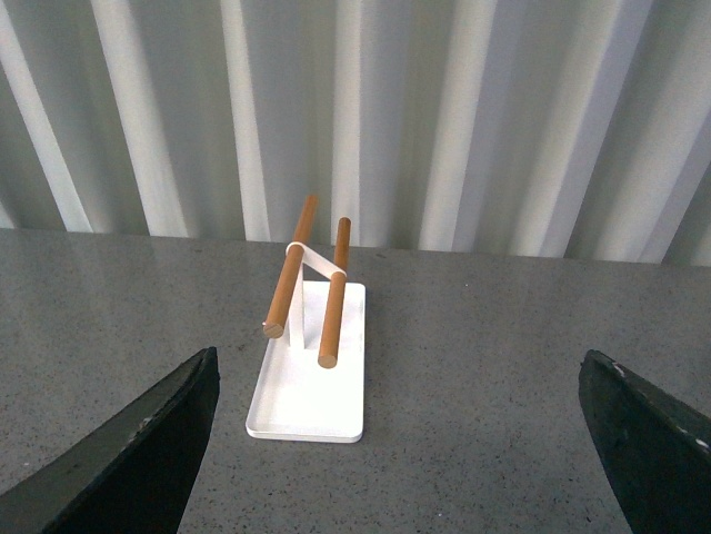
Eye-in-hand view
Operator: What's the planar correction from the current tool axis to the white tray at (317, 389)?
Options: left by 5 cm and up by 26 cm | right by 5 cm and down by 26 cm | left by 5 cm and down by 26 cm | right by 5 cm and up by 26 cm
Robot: left by 5 cm and down by 26 cm
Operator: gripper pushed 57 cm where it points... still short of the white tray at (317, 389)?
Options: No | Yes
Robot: No
